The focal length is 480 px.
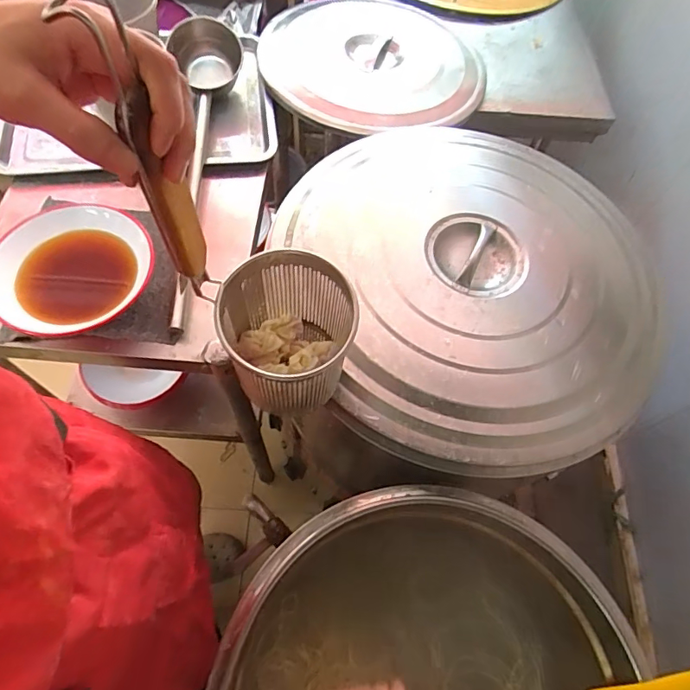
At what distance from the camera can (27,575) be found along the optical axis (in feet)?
0.808

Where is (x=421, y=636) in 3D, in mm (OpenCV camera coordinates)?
(105, 402, 663)

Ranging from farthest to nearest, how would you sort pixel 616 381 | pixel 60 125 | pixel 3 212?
pixel 3 212 → pixel 616 381 → pixel 60 125

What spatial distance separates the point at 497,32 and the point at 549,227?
0.594 m

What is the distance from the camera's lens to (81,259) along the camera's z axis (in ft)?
2.017

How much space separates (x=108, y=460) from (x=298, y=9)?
2.997ft

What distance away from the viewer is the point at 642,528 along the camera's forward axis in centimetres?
89.0

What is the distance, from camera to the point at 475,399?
533 mm

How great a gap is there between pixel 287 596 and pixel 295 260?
0.516 metres

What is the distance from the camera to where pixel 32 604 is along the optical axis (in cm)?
25.2

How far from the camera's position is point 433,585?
677 millimetres

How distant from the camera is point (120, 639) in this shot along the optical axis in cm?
38.9

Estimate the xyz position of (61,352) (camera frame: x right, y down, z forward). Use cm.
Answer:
(-36.7, 1.0, 62.3)

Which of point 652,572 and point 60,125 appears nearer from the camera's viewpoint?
point 60,125

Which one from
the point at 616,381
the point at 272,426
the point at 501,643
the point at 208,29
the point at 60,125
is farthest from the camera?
the point at 272,426

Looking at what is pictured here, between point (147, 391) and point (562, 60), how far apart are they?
1.013 m

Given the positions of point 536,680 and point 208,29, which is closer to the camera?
point 536,680

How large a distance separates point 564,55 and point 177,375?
963mm

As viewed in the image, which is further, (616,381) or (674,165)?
(674,165)

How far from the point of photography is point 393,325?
56.1 centimetres

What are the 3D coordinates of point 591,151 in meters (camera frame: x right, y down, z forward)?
(0.497, -0.389, 0.968)

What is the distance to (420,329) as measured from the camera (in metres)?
0.561

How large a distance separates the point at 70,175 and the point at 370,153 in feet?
1.490
